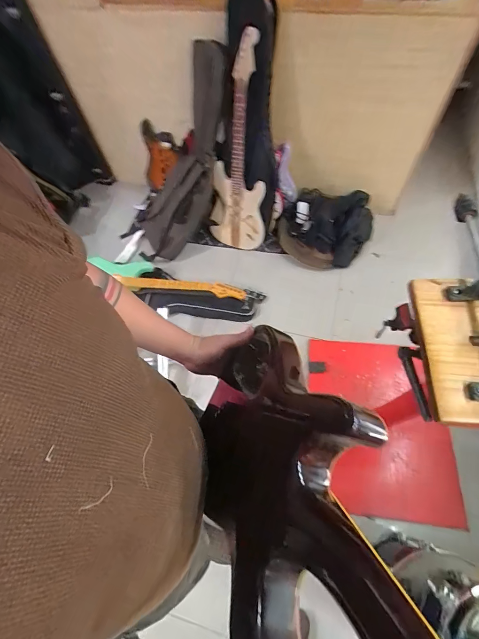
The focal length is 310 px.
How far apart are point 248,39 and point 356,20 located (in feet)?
1.265

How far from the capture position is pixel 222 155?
1.585 m

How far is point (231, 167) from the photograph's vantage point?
156.8 centimetres

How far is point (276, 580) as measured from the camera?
29.1 cm

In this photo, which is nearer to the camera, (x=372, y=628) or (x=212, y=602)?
(x=372, y=628)

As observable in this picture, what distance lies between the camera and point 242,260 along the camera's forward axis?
1.893 meters

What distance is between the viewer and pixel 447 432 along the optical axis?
123.7cm

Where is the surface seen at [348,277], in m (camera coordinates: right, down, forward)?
(0.599, -0.229, 1.718)

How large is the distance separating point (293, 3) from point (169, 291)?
135.8 cm

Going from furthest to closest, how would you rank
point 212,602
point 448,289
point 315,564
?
point 212,602 → point 448,289 → point 315,564

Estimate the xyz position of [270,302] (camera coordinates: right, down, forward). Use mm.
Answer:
(188, -100, 1876)

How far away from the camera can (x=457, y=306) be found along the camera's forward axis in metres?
0.624

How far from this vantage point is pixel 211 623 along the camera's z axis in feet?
3.661

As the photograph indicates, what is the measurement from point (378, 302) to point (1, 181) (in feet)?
5.450

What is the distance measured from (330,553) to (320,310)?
5.053 feet

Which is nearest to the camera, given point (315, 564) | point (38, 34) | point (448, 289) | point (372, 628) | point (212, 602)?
point (372, 628)

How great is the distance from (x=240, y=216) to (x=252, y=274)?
344 millimetres

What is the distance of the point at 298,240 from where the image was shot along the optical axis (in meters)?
1.787

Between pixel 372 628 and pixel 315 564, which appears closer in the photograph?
pixel 372 628

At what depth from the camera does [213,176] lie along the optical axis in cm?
162.3

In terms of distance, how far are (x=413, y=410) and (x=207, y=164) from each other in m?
1.408

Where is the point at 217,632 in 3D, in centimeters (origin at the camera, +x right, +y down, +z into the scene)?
(-7.8, 109.2, 108.7)
